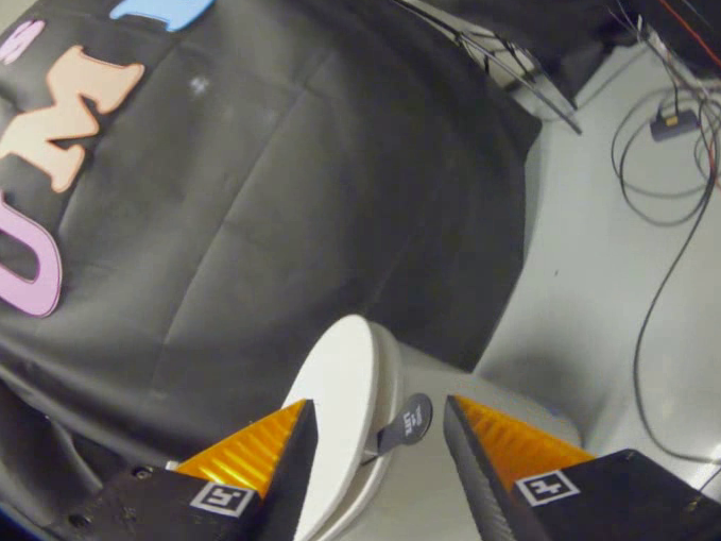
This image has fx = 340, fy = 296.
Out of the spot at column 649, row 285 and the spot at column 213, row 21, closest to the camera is the spot at column 649, row 285.
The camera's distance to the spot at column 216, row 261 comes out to 59.5 cm.
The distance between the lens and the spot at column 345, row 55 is 56.2 cm.
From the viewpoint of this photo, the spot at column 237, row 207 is 58.6 cm away.
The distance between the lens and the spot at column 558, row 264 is 61.3 cm.
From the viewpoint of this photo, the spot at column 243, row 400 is 64.5 cm away.
